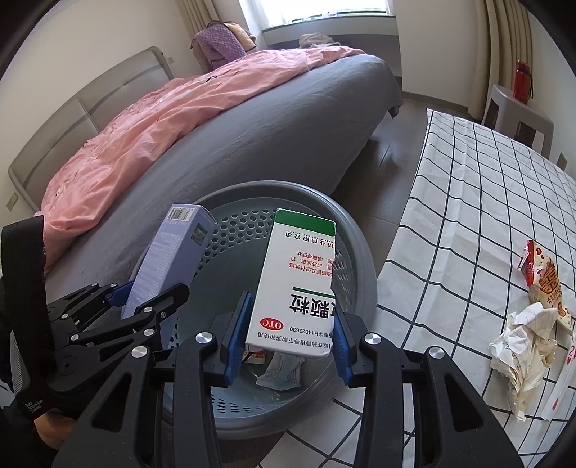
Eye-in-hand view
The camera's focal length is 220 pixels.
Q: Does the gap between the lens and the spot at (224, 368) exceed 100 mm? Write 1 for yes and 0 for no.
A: 0
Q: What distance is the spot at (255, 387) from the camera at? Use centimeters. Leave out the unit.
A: 30
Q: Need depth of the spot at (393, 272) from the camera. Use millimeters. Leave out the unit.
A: 167
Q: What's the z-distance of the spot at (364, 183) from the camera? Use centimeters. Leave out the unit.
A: 91
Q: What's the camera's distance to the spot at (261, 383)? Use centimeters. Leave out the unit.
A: 30
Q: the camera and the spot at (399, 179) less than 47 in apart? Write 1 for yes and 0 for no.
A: 1
